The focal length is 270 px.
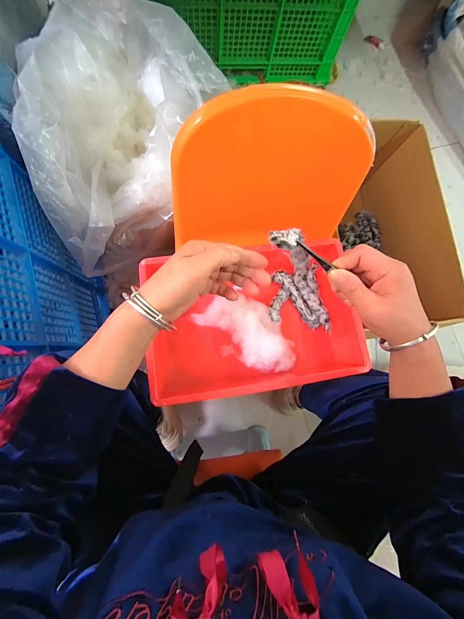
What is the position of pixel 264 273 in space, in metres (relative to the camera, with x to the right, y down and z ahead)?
(0.038, -0.043, 0.315)

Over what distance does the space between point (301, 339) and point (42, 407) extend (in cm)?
42.2

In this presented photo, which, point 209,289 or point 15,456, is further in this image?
point 209,289

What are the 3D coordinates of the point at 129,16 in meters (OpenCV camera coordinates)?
(-0.211, -0.606, 0.551)

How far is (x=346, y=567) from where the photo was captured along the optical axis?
0.285m

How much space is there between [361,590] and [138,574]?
0.686 ft

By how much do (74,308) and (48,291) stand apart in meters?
0.084

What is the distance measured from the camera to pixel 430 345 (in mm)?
286

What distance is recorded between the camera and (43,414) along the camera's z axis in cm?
24.9

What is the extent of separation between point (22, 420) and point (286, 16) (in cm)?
114.3

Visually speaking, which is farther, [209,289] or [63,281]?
[63,281]

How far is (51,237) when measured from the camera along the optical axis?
0.596m

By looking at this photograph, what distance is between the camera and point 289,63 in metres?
0.894

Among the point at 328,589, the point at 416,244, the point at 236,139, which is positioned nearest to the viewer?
the point at 328,589

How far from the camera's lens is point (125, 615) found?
0.196 m

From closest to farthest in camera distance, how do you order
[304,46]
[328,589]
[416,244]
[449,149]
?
[328,589]
[416,244]
[304,46]
[449,149]

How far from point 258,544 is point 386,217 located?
91.0 cm

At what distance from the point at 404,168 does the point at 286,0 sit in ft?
1.853

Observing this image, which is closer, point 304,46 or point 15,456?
point 15,456

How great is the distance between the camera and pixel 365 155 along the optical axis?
0.362 m

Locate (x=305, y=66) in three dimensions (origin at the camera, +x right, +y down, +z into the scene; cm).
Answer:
(25.0, -82.3, 90.4)

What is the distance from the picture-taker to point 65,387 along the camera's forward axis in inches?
9.89

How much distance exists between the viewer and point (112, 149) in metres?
0.653
